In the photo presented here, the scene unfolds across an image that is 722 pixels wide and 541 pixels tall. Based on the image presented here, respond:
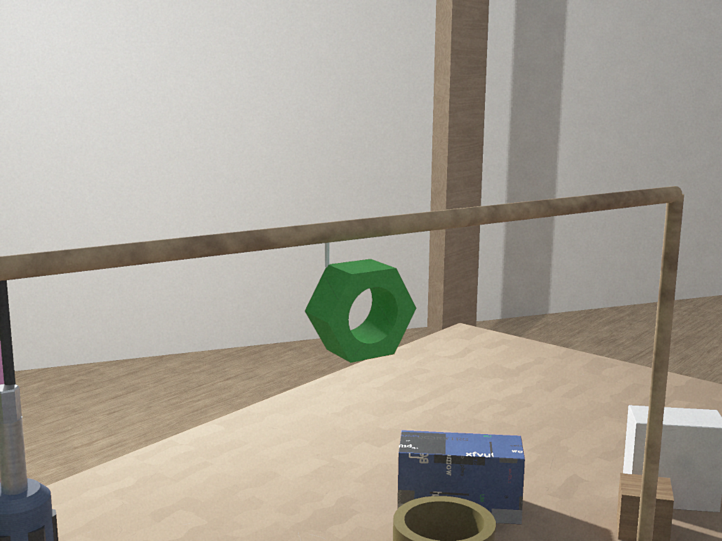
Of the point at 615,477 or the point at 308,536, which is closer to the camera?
the point at 308,536

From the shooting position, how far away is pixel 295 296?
3522 mm

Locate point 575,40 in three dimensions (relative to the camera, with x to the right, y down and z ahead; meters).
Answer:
(0.851, -0.913, 3.697)

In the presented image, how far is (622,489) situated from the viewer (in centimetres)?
94.5

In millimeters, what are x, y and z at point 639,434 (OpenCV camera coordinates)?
(297, 174, 992)

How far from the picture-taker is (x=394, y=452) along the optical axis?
1141 millimetres

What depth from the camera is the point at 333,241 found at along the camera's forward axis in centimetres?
32.9

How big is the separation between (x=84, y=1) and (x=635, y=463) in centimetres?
258.4

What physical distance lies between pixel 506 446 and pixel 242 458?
0.329m

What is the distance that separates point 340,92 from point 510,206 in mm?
3099

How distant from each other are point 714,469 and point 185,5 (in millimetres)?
2601

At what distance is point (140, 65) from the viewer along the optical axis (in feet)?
10.272

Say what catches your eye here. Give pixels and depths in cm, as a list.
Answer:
- box (464, 470): 96.4 cm

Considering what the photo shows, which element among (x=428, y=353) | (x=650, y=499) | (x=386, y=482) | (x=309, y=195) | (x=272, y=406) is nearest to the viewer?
(x=650, y=499)

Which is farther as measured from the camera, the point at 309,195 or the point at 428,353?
the point at 309,195

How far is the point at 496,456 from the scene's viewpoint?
0.959 meters

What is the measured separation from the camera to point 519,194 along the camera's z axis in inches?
148.29

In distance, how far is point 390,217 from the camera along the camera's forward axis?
0.341 metres
